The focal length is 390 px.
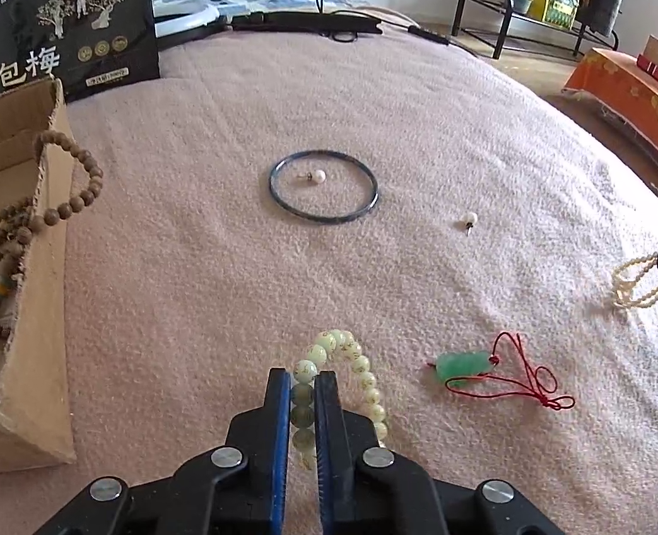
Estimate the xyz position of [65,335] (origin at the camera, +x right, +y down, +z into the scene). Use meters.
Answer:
(-0.130, 0.033, 0.160)

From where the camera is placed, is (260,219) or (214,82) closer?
(260,219)

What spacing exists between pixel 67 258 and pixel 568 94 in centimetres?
191.4

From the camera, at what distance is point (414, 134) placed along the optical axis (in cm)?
30.8

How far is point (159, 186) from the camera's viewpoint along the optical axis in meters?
0.234

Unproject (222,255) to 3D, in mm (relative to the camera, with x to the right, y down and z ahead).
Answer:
(-56, -7, 203)

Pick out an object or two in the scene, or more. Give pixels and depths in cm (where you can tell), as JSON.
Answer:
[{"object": "pale green bead bracelet", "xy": [361, 373]}, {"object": "black snack bag", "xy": [55, 27], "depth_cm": 26.9}, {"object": "cardboard box", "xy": [43, 326], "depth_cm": 12.2}, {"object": "brown wooden bead necklace", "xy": [2, 257]}, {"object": "blue bangle", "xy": [323, 187]}]

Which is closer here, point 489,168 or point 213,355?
point 213,355

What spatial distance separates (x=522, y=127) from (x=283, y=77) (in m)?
0.253

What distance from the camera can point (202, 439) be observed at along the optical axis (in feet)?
0.466

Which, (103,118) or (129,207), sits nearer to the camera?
(129,207)

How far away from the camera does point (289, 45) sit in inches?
17.20

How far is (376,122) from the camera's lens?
31.2 centimetres

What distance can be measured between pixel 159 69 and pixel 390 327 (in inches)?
14.24

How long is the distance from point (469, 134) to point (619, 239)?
0.537 feet

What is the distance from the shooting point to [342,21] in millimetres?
480

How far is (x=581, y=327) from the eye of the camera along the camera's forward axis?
0.200 m

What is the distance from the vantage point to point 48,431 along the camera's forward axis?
109 mm
